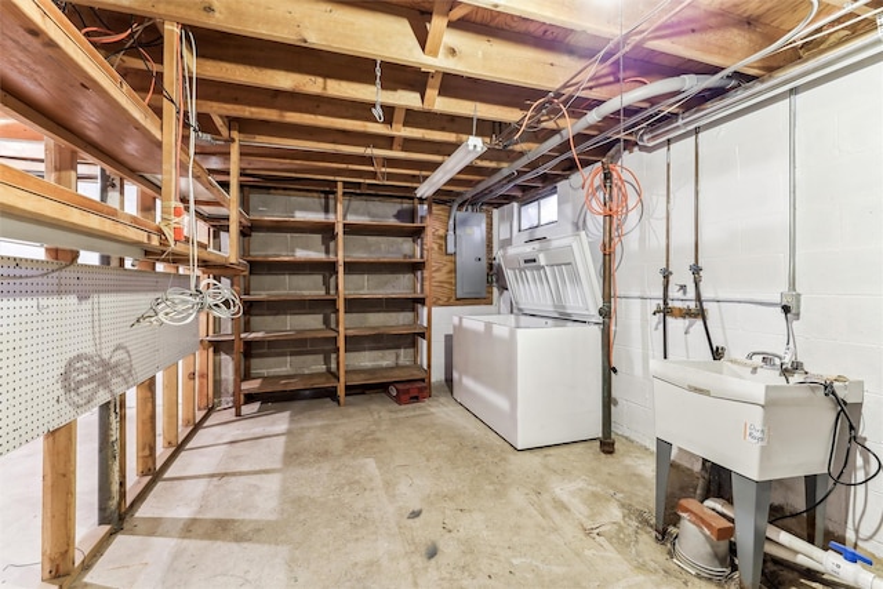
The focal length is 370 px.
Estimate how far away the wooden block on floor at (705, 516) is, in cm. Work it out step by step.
Edges: (678, 501), (732, 537)
True size ≈ 25.7 cm
Apparent size = √((732 - 678)² + (537 - 501)²) = 65 px
Depth = focal length · true size / apparent size = 370 · 25.7 / 65 = 146.3 cm
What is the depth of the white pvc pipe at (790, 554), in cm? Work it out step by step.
Edges: (764, 545), (823, 571)
True size ≈ 24.9 cm
Apparent size = √((823 - 764)² + (571 - 545)²) = 64 px
Depth = focal length · true size / apparent size = 370 · 24.9 / 64 = 144.0 cm
